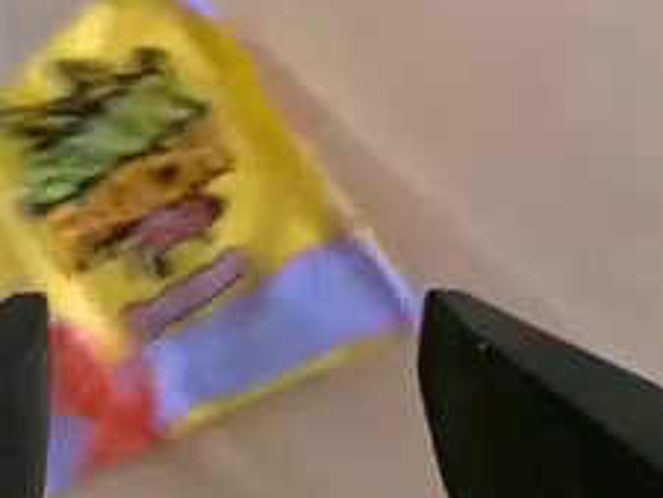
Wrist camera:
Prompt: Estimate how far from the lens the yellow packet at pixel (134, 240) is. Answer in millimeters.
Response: About 167mm

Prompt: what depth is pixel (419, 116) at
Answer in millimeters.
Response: About 175mm

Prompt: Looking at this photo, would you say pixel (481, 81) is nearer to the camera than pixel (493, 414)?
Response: No

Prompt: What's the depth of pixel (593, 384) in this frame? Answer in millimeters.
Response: About 86mm

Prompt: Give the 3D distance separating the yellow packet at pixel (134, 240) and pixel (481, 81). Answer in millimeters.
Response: About 68mm

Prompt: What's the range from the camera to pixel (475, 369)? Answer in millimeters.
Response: About 95mm

